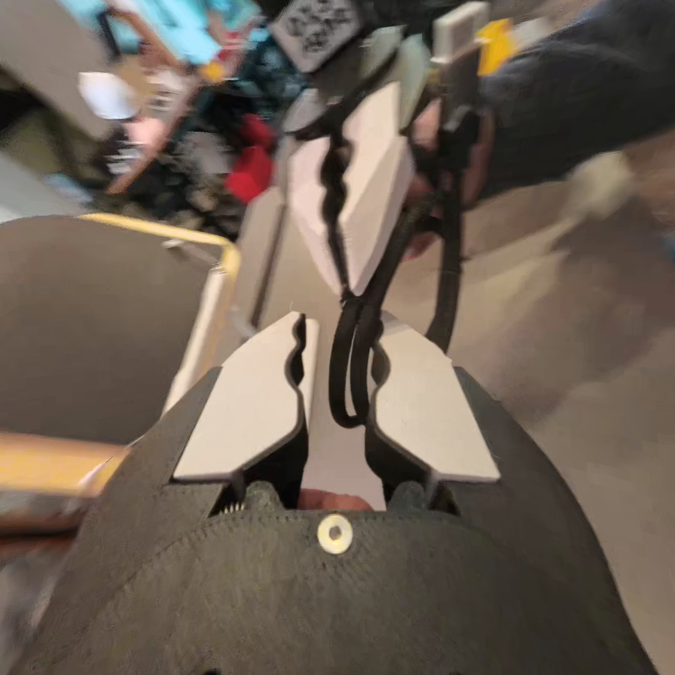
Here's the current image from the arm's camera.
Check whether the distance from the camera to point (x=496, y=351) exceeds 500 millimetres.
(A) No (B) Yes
A
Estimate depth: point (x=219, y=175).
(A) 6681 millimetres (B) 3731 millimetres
B
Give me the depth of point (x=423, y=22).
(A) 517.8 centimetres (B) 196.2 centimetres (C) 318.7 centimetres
B
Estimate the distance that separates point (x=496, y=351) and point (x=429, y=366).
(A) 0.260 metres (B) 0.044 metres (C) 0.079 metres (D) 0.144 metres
A
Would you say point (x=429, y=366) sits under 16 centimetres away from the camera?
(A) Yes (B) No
A
